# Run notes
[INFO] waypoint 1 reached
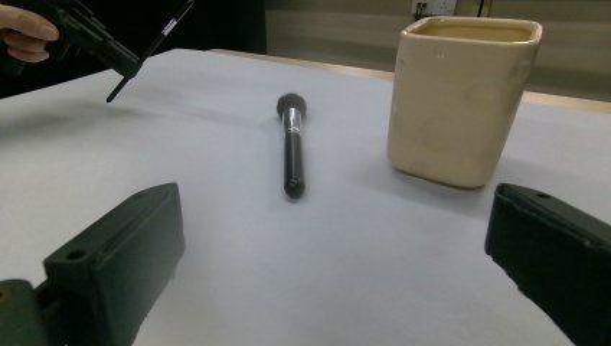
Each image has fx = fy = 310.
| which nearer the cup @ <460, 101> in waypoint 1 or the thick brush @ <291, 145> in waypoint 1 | the cup |
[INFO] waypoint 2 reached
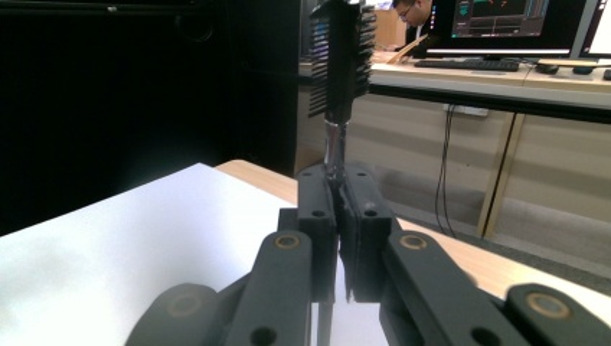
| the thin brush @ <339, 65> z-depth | 8.4cm |
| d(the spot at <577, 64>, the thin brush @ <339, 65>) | 170.7cm |
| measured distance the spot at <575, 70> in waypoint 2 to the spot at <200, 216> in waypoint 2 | 152.3cm |
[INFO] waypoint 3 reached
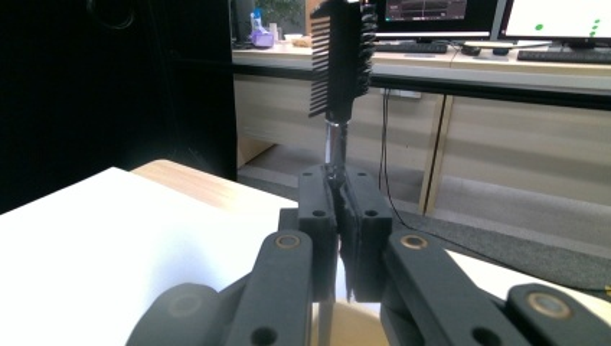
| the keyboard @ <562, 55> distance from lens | 116.7cm |
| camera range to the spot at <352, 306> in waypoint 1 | 16.6cm |
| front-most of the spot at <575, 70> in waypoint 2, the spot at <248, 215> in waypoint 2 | the spot at <248, 215> in waypoint 2 |
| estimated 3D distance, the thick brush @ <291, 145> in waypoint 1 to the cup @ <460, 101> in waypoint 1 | 13.8cm |
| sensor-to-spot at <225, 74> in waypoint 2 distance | 154.3cm |
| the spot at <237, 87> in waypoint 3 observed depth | 176.3cm |
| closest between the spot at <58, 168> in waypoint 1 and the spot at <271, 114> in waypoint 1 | the spot at <58, 168> in waypoint 1 |
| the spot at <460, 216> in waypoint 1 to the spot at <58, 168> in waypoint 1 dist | 35.4cm |
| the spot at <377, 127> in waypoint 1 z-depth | 33.2cm |
